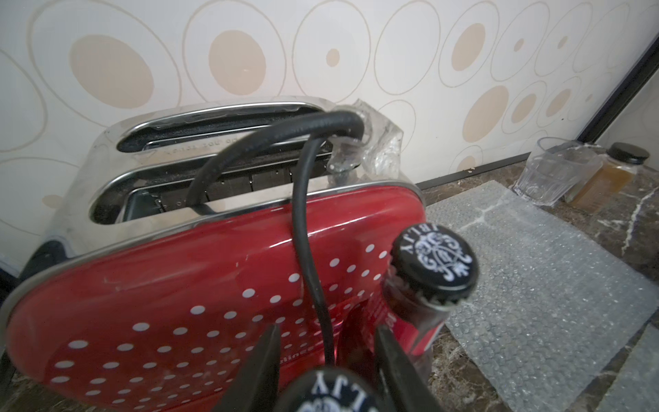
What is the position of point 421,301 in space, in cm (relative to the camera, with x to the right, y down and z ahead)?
(3.0, 2.8, 7.3)

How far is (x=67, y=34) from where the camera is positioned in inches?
7.39

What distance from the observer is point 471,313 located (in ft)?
0.912

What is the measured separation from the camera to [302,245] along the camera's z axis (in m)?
0.108

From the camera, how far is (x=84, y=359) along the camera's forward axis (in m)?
0.105

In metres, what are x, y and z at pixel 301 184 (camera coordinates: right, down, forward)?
(-0.011, -0.009, 0.103)

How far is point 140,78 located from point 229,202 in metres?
0.204

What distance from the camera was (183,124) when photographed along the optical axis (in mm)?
184

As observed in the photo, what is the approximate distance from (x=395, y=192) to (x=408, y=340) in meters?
0.078

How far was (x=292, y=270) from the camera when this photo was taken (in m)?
0.120

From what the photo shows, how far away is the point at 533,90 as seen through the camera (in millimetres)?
461

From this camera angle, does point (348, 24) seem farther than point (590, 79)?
No

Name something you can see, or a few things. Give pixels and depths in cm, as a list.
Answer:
- toaster (177, 303): 10.4 cm

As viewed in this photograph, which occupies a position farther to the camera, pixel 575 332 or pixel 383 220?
pixel 575 332

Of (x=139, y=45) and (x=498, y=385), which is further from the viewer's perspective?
(x=498, y=385)

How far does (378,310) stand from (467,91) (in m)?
0.440

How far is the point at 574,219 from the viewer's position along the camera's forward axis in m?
0.399

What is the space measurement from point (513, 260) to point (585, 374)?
13.0 centimetres
